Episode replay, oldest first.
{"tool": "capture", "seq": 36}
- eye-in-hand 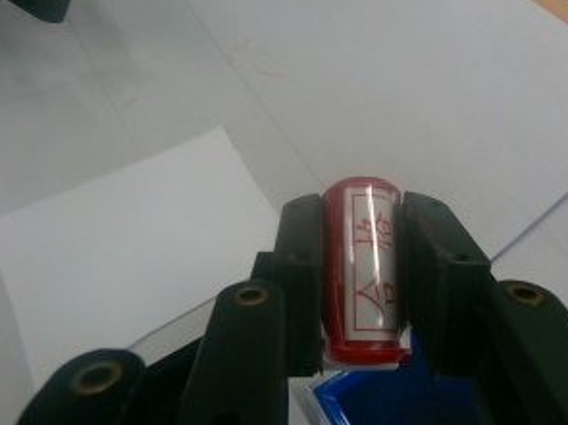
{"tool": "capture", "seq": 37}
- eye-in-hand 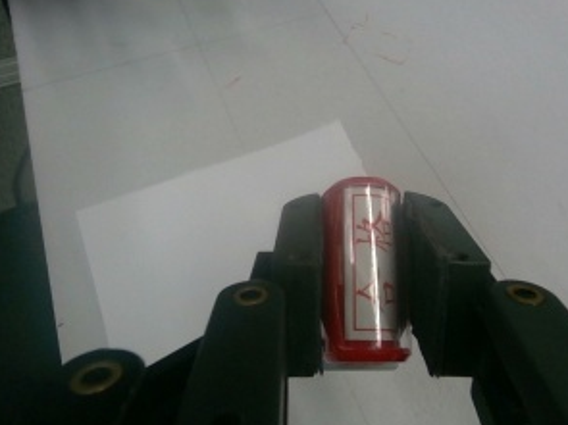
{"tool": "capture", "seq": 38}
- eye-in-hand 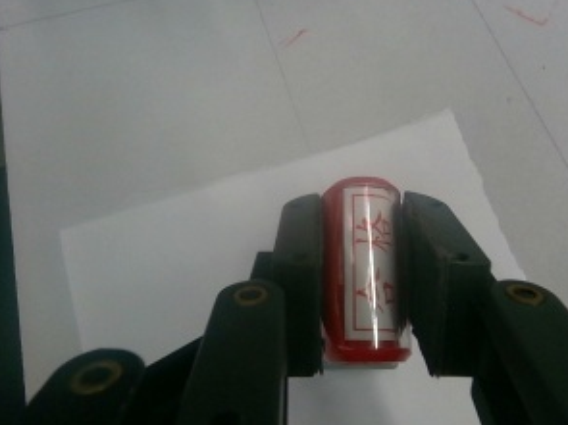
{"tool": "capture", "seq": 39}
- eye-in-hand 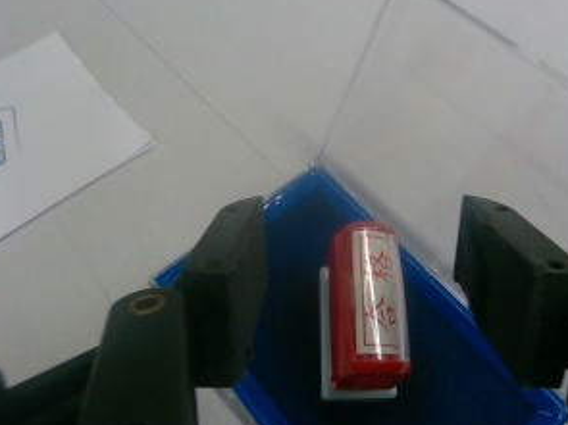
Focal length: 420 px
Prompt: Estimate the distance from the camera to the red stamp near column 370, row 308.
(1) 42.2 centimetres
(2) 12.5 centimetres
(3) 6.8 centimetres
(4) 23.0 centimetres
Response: 2

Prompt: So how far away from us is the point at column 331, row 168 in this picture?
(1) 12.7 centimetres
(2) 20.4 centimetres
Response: 2

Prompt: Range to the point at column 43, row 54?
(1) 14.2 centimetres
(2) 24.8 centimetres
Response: 2

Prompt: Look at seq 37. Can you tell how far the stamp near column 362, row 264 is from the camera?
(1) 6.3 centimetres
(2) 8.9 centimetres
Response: 2

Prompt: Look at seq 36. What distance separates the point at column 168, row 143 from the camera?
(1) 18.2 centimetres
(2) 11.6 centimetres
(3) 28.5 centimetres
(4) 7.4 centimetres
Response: 3

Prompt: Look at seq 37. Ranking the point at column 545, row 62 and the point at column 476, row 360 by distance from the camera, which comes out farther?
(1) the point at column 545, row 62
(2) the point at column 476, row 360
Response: 1

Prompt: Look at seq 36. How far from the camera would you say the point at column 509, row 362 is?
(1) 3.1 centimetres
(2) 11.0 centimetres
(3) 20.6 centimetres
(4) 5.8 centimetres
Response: 4

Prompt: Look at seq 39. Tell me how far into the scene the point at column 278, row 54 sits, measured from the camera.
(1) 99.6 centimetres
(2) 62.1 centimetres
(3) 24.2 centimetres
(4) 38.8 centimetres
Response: 3

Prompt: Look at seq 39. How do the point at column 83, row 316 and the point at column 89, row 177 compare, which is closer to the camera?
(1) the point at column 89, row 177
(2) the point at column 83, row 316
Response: 2

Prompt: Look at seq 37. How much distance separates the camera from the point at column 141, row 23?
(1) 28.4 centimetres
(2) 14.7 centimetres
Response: 1

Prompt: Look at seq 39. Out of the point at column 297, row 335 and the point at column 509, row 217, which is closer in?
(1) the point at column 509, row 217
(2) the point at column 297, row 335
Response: 1

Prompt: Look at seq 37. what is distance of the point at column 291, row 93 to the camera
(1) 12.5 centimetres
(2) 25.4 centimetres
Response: 2

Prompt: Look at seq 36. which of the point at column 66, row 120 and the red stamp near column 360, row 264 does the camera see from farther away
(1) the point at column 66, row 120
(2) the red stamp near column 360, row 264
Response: 1

